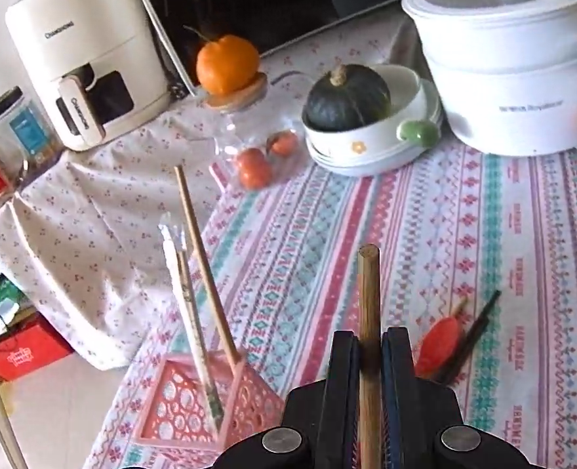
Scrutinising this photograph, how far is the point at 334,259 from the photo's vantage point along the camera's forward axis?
506 millimetres

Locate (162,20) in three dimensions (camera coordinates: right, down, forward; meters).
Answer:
(-0.192, -0.304, 0.643)

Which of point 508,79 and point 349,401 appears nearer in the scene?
point 349,401

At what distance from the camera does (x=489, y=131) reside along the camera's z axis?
477 mm

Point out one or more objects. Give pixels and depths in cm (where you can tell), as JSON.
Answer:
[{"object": "pink utensil basket", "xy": [198, 399], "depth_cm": 35.9}, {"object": "wooden chopstick", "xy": [369, 361]}, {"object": "black chopstick", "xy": [472, 342], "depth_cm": 36.5}, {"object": "green squash", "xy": [360, 111], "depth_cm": 54.1}, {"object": "white pot", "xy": [511, 59], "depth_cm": 39.7}, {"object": "air fryer", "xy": [80, 53], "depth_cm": 69.9}]

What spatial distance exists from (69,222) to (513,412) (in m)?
0.798

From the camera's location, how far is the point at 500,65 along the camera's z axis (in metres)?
0.407

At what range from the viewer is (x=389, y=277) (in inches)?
17.95

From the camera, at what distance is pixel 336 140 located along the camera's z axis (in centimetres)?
54.5

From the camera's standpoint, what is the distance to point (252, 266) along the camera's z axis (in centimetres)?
55.1

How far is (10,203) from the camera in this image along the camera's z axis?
805mm

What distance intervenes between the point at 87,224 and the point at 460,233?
0.677 metres

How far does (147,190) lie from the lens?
2.779 feet

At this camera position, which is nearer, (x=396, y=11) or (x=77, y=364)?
(x=396, y=11)

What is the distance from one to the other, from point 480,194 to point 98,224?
67.6cm

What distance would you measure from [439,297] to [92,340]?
759 mm

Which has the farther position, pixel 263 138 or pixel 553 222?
pixel 263 138

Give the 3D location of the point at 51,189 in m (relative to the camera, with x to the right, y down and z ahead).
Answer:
(-0.438, -0.075, 0.813)
